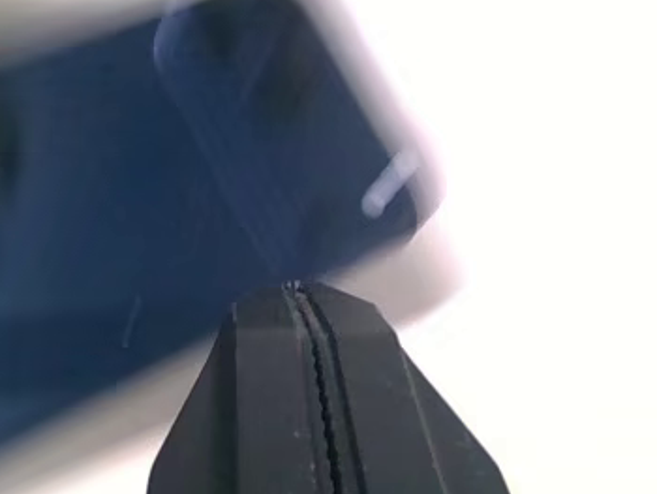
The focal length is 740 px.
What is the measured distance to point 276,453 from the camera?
63 mm

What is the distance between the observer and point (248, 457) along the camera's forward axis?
0.203ft

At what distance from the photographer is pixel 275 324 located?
0.078 meters

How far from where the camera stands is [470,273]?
0.646 feet

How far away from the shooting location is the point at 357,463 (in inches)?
2.50

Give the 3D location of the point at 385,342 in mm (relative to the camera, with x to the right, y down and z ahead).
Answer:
(6, 10, 78)

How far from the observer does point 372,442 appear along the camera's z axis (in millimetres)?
65

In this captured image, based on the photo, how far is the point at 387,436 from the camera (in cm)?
6.7

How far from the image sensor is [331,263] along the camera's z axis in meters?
0.166

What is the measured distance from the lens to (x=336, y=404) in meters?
0.069

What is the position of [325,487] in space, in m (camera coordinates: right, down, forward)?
(0.000, 0.020, 0.061)

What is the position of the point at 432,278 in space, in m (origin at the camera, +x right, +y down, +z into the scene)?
(0.025, 0.008, 0.190)
